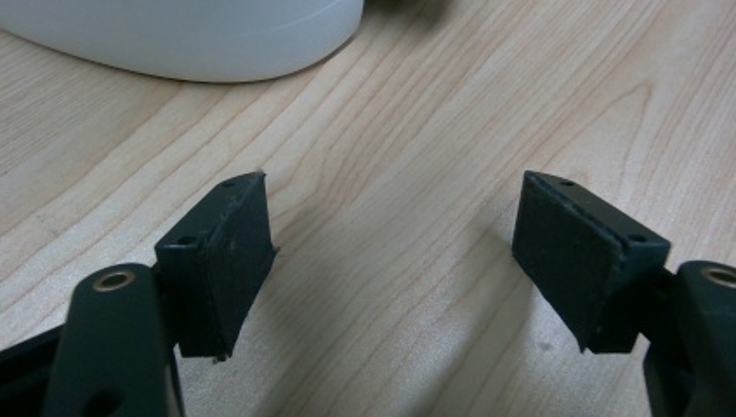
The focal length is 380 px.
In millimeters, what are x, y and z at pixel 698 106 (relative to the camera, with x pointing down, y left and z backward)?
(-35, -113, -128)

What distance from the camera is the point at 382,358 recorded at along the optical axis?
9.3 centimetres

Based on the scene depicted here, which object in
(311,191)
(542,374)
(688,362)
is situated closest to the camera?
(688,362)

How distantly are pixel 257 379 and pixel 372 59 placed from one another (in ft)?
0.354

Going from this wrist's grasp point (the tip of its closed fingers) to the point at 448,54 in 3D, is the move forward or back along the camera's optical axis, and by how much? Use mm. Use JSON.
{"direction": "forward", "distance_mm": 25}

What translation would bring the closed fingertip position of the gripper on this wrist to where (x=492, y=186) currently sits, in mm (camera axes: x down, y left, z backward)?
(-9, -28, -2)

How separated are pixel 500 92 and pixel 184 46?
0.336 feet

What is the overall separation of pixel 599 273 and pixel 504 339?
0.124ft

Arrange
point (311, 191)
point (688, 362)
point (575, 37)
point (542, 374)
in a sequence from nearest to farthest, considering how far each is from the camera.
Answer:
point (688, 362), point (542, 374), point (311, 191), point (575, 37)

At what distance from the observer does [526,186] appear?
0.281 feet

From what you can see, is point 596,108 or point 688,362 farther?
point 596,108

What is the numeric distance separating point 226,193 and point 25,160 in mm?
82

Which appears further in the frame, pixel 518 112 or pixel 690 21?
pixel 690 21

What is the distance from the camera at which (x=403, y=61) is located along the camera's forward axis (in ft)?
0.442

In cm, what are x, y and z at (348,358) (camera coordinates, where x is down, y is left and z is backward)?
(3.7, 0.5, -9.3)

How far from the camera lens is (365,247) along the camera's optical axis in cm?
10.5

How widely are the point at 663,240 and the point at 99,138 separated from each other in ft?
0.484

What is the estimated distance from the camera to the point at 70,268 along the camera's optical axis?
0.331ft

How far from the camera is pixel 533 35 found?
0.465 ft

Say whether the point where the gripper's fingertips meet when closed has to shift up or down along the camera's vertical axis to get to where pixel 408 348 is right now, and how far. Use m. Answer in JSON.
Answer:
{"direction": "down", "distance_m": 0.033}

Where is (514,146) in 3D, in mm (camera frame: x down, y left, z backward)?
(-20, -47, -120)

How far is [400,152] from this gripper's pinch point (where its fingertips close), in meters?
0.021

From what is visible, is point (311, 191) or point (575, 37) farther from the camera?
point (575, 37)

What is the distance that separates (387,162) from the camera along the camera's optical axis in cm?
11.7

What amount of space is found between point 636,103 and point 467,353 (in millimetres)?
105

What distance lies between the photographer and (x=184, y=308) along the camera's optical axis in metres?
0.067

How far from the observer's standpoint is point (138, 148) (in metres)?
0.117
